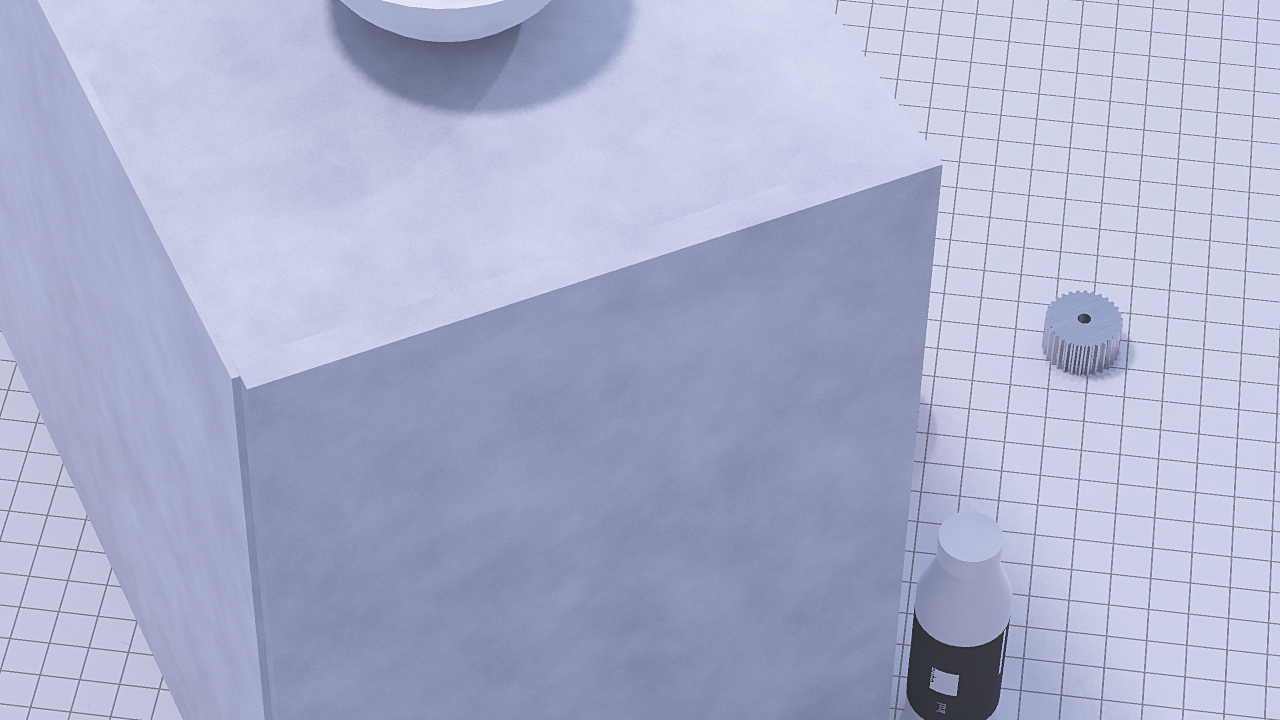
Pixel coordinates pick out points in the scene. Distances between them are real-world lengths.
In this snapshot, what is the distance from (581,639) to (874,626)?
163 millimetres

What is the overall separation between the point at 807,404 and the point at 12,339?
532 millimetres

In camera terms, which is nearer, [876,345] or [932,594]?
[876,345]

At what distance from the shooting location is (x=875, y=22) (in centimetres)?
225.6

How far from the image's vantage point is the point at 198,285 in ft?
5.20

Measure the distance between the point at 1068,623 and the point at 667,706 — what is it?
248 mm

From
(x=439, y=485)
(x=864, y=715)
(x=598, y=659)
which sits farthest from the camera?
(x=864, y=715)

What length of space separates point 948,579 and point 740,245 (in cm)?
29.1

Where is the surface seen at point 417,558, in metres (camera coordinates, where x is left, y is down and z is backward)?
(0.093, 0.083, -1.670)

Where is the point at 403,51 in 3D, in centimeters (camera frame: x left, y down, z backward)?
(9.9, -12.9, -167.4)

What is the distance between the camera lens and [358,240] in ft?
5.26

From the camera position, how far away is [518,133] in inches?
64.69

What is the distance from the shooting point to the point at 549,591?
172.6cm

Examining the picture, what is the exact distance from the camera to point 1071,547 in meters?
2.00

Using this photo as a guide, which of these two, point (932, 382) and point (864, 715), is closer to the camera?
point (864, 715)

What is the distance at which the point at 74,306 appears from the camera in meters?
1.85

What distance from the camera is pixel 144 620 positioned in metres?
1.94

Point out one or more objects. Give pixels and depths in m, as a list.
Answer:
- gear [1082,333]: 2.071 m
